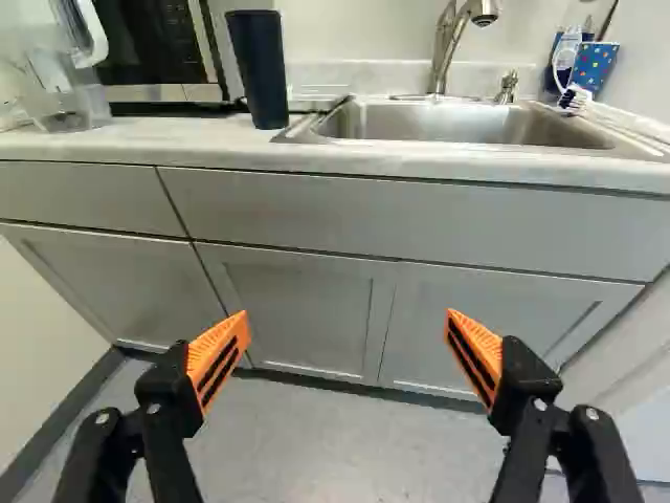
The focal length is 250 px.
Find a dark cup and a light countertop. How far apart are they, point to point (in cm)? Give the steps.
Dark cup: pixel (258, 67), depth ≈ 41.7 cm
Light countertop: pixel (179, 138), depth ≈ 44.0 cm
Gap across the image ≈ 18.5 cm
Depth gap = 44.0 - 41.7 = 2.3 cm
Total distance = √(gap across the image² + depth gap²) = √(18.5² + 2.3²) = 18.6 cm
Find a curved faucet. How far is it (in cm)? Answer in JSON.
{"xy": [445, 52], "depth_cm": 62.6}
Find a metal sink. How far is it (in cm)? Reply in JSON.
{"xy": [450, 124], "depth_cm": 71.2}
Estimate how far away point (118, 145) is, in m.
0.43
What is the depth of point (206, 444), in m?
0.75
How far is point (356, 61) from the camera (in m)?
0.76
